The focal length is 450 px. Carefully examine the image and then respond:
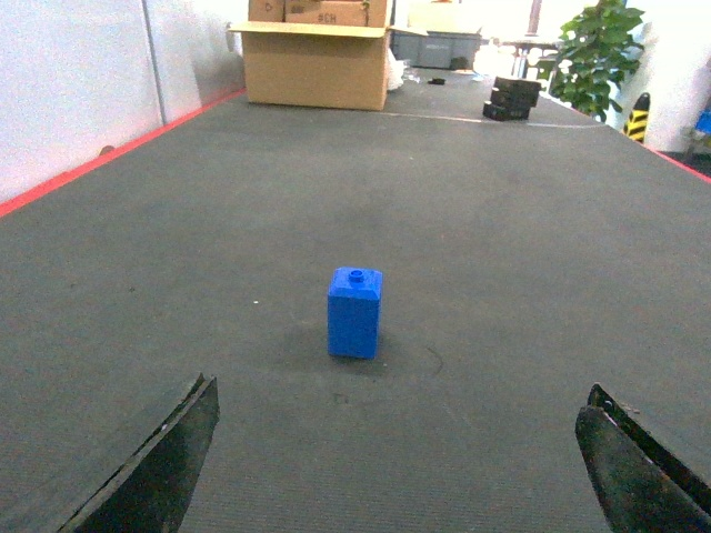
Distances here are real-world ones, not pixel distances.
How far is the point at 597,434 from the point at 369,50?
1.490 meters

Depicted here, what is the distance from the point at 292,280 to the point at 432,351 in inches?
7.69

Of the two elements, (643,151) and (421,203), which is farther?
(643,151)

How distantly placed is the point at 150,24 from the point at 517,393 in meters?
1.219

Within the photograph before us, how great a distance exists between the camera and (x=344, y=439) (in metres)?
0.342

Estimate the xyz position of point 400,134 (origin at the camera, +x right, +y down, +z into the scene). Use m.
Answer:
(0.095, -0.386, 1.207)

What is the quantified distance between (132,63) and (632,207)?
1.127 metres

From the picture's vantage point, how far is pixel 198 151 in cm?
99.2

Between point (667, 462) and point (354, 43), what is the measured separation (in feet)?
4.949

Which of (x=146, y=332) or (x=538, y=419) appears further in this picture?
(x=146, y=332)

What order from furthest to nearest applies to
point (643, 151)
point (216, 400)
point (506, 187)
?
1. point (643, 151)
2. point (506, 187)
3. point (216, 400)

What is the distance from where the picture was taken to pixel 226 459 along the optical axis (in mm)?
323

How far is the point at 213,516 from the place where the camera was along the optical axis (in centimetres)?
28.6

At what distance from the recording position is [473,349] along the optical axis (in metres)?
0.438

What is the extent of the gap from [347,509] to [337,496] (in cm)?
1.1

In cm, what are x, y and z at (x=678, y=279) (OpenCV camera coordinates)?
(40.9, 0.2, 58.2)

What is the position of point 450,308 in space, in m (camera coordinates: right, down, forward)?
(0.094, 0.034, 0.497)

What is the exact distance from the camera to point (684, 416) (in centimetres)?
37.1

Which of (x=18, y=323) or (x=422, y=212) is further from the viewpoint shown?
(x=422, y=212)

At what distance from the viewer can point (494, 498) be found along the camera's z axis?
305 millimetres

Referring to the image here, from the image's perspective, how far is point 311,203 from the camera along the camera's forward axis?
754 millimetres

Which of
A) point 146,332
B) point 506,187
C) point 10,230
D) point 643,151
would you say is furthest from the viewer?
point 643,151

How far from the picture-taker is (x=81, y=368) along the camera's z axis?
39.6 centimetres
